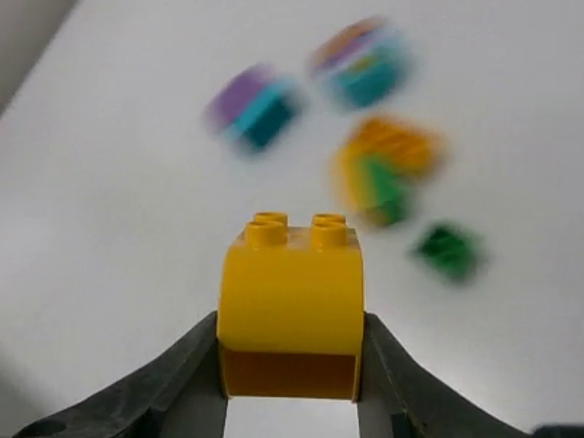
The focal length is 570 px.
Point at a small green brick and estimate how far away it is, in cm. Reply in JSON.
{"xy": [449, 249], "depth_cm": 37.6}
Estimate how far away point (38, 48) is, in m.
0.785
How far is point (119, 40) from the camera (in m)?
0.656
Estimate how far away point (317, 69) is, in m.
0.509
